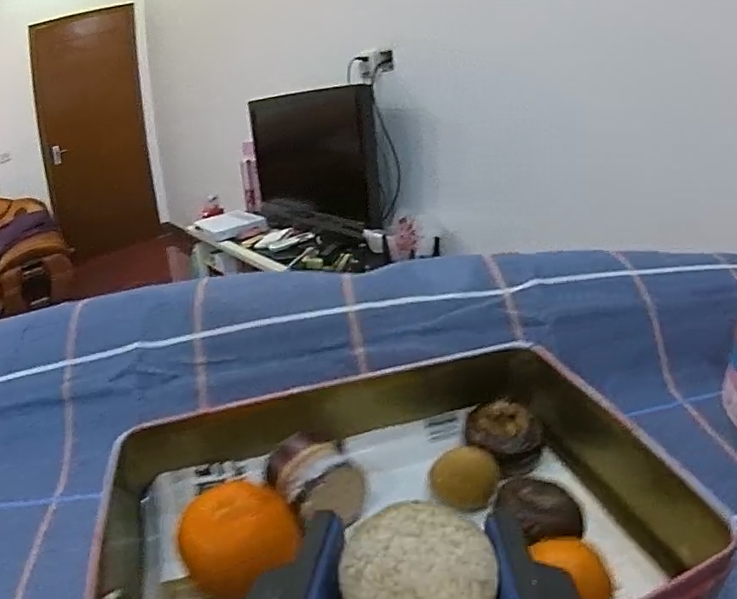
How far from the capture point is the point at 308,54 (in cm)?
187.0

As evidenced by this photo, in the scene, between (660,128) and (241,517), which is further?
(660,128)

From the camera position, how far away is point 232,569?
0.159 meters

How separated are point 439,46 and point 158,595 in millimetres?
1460

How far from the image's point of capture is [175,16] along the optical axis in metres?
2.987

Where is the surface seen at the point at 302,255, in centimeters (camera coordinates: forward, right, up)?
(159.6, -20.4, 13.9)

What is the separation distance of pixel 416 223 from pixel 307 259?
0.343 metres

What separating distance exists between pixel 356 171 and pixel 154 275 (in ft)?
7.239

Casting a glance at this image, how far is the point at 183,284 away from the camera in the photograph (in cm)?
32.1

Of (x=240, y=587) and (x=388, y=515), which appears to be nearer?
(x=388, y=515)

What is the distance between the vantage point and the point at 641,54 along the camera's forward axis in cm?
88.6

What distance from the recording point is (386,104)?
1586 millimetres

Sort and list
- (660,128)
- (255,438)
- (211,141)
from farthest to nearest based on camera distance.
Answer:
(211,141)
(660,128)
(255,438)

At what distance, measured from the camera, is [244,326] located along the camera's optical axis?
0.955 feet

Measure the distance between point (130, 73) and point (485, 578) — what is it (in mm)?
4541

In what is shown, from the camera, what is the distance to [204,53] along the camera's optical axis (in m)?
2.713

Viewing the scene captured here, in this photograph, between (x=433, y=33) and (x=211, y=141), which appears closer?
(x=433, y=33)

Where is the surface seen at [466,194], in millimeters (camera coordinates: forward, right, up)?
(1416, 265, 296)

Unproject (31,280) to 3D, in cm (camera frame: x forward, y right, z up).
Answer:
(267.4, -202.0, 20.3)

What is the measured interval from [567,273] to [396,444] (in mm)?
151

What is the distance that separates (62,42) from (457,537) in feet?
14.920

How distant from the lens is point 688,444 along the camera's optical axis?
22.9 centimetres

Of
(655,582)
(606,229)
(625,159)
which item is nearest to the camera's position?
(655,582)
